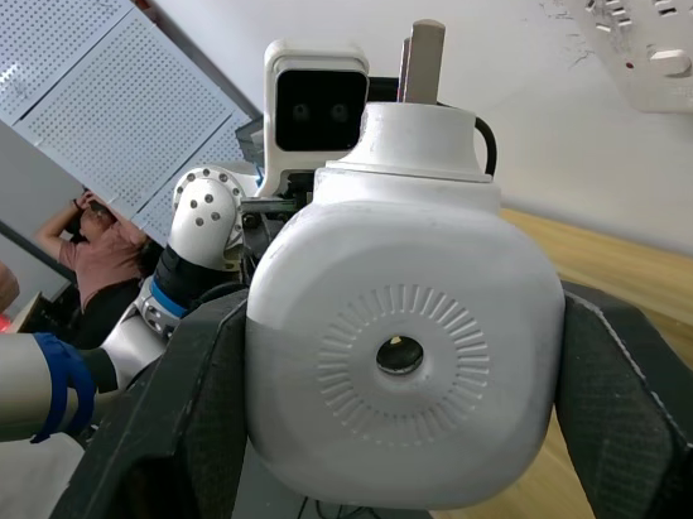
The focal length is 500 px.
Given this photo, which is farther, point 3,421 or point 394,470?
point 3,421

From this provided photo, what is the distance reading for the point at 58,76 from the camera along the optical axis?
4.294 feet

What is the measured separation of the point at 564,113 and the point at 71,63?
135.4 centimetres

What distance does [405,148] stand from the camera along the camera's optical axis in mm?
91

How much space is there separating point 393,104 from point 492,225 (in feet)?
0.096

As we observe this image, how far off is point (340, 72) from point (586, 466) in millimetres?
198

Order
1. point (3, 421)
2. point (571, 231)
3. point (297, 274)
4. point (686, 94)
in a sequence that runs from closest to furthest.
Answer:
1. point (297, 274)
2. point (686, 94)
3. point (3, 421)
4. point (571, 231)

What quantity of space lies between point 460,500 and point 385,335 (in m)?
0.034

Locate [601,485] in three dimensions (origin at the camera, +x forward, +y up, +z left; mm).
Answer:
(74, -34, -38)

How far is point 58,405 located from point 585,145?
437 mm

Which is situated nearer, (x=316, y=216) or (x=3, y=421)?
(x=316, y=216)

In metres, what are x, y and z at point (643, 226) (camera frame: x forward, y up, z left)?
(0.429, 0.029, -0.262)

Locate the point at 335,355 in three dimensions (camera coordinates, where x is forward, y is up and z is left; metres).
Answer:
(0.085, -0.016, 0.002)

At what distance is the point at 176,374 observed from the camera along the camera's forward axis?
0.068 metres

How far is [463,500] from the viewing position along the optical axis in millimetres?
90

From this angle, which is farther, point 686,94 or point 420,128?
point 686,94

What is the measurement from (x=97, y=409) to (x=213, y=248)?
0.145m

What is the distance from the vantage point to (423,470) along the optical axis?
0.089 m

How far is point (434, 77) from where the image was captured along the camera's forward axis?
98 mm

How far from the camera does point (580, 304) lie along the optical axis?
8.3 centimetres

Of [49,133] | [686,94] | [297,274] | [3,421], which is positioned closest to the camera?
[297,274]

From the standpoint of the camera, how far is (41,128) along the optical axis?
4.429 feet

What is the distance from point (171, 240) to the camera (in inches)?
13.78
